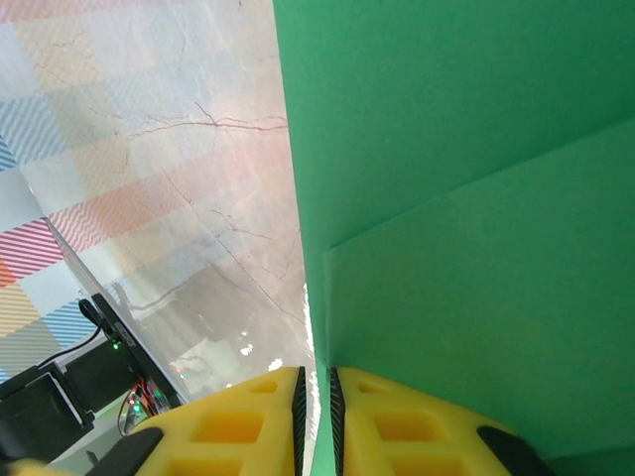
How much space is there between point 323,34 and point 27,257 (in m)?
0.72

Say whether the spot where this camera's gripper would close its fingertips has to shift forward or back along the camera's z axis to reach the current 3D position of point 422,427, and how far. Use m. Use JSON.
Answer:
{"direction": "back", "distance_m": 0.024}

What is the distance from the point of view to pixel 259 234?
96 millimetres

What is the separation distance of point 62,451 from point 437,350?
1.444ft

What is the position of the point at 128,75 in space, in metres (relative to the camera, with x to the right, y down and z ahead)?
(-0.053, -0.047, 0.111)

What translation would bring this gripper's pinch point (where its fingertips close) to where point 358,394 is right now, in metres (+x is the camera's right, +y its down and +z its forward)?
(0.007, -0.006, -0.019)

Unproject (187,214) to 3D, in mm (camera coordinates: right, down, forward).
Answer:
(-41, -8, 127)

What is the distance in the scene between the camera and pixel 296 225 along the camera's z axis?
0.08 m

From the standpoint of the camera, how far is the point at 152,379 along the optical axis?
393 millimetres

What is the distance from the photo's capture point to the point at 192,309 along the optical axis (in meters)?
0.18

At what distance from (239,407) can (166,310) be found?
0.17m

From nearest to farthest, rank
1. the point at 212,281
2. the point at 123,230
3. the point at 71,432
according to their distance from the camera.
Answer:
the point at 212,281 < the point at 123,230 < the point at 71,432

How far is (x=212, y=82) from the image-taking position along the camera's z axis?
8.0 centimetres

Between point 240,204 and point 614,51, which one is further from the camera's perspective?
point 240,204

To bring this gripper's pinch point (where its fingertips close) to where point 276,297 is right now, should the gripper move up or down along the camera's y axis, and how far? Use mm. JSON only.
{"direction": "up", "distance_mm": 19}

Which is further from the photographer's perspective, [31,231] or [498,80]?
[31,231]

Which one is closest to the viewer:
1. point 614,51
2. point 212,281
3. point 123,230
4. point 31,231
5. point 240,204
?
point 614,51

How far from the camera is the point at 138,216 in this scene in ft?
0.57

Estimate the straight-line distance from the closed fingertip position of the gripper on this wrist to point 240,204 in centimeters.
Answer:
4.8

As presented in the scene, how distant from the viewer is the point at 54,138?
239 mm

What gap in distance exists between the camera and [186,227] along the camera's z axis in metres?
0.13

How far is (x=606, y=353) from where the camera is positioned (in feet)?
0.15

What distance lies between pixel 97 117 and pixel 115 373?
356 mm

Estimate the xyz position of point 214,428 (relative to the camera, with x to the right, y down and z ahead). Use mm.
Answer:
(-18, 34, 70)

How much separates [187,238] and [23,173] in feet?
1.67
